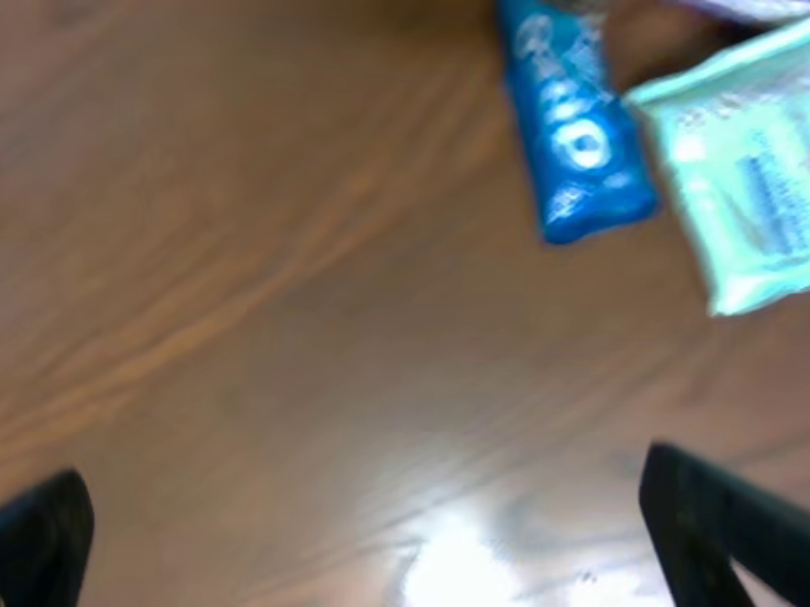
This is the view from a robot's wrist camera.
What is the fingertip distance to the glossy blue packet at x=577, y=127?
Around 25.1cm to the glossy blue packet at x=577, y=127.
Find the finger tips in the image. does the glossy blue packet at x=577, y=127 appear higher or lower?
In the image, the glossy blue packet at x=577, y=127 appears higher than the finger tips.
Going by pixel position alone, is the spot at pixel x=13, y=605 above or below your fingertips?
In the shot, the spot at pixel x=13, y=605 is below the fingertips.
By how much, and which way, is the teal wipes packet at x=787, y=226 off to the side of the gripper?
Best guess: 21.6cm right.
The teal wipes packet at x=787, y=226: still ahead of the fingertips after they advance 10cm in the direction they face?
yes
